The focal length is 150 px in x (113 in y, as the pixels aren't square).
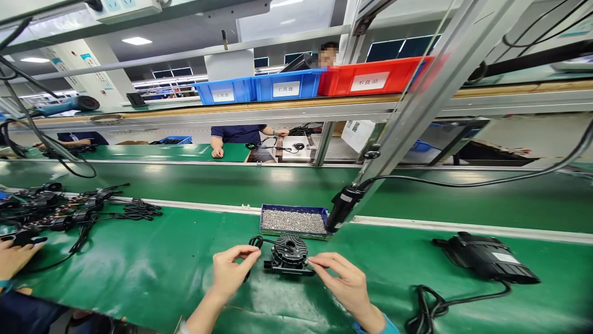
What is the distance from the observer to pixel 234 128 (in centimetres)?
124.5

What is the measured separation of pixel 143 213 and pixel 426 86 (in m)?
0.954

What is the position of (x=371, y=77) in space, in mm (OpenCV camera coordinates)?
(119, -205, 312)

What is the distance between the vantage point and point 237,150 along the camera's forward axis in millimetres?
1148

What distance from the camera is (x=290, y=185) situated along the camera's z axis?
0.897 m

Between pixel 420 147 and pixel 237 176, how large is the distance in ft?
4.077

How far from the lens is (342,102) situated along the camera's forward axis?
343 millimetres

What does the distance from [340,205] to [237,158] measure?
83.1cm

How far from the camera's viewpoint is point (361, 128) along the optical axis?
1.010 meters

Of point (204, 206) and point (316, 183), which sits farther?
point (316, 183)

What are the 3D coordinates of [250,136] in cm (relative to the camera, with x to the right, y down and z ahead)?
(-42.9, -38.1, 133.2)

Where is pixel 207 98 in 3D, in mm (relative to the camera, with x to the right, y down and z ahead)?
(-199, -211, 293)

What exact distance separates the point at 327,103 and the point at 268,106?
0.118 metres

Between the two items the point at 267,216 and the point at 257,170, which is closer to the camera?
the point at 267,216

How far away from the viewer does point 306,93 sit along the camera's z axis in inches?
12.44

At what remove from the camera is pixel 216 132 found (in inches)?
45.72

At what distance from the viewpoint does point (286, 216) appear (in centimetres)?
58.2

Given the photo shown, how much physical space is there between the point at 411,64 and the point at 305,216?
567 mm

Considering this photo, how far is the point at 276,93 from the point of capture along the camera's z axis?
0.307 m

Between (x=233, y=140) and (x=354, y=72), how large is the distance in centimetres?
122.5
